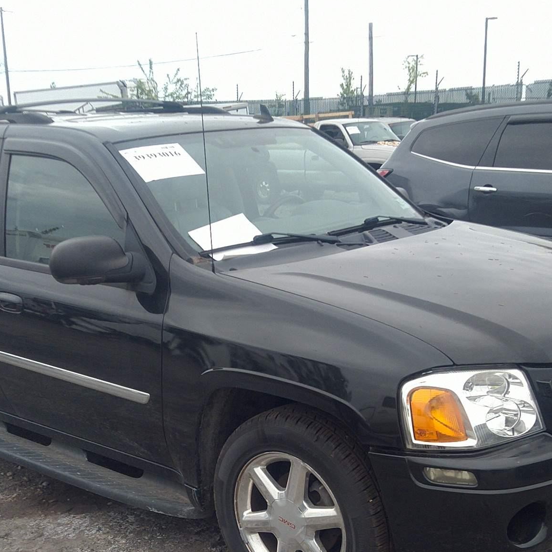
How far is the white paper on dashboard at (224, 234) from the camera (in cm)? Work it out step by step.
Endpoints: (188, 234), (261, 231)
Actual size ≈ 29.7 cm
Apparent size = √((261 - 188)² + (234 - 231)²) = 73 px
Focal length ≈ 910 px
Distance from the camera = focal length × actual size / apparent size = 910 × 29.7 / 73 = 370.2 cm
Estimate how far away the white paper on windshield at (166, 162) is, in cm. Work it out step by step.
Endpoints: (119, 151), (203, 173)
Actual size ≈ 37.4 cm
Apparent size = √((203 - 119)² + (173 - 151)²) = 87 px
Distance from the camera = focal length × actual size / apparent size = 910 × 37.4 / 87 = 391.2 cm
